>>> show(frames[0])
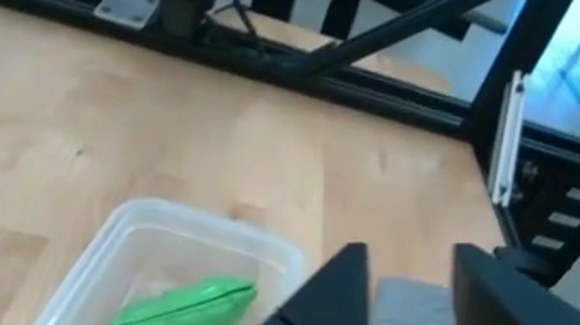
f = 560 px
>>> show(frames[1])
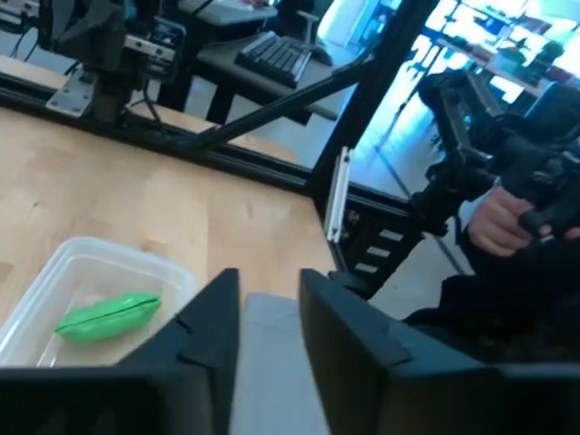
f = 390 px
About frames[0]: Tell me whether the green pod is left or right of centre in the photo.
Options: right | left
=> left
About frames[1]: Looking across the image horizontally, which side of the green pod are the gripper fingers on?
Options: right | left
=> right
